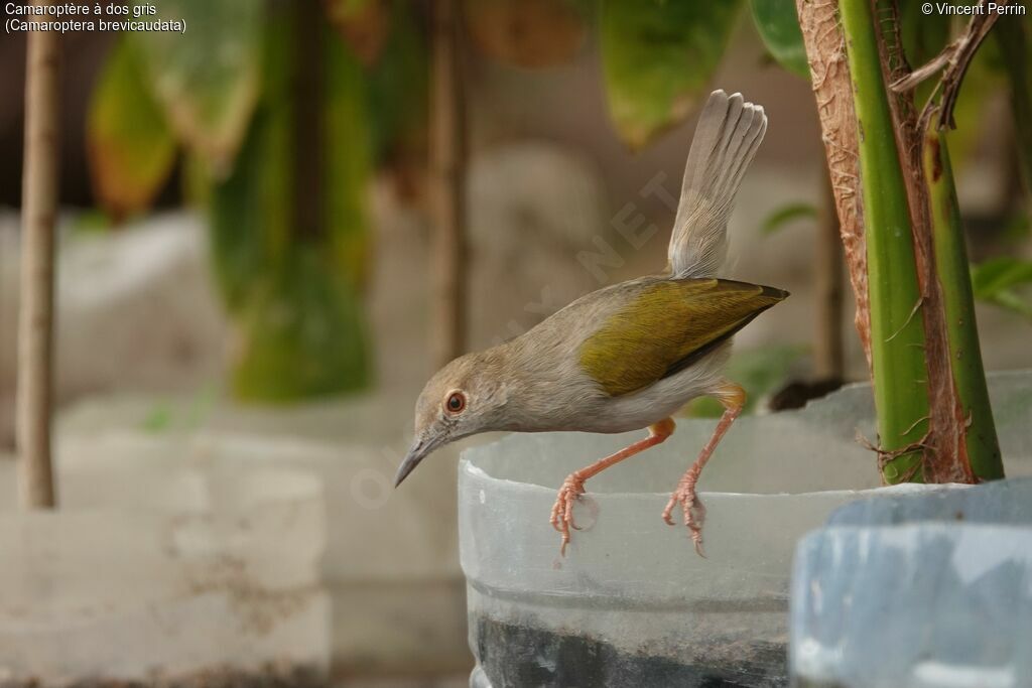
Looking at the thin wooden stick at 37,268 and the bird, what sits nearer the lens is the bird.
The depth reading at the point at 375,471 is 679mm.
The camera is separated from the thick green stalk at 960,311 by 403mm.
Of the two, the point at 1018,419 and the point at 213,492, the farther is the point at 213,492.
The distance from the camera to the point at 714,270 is 433mm.
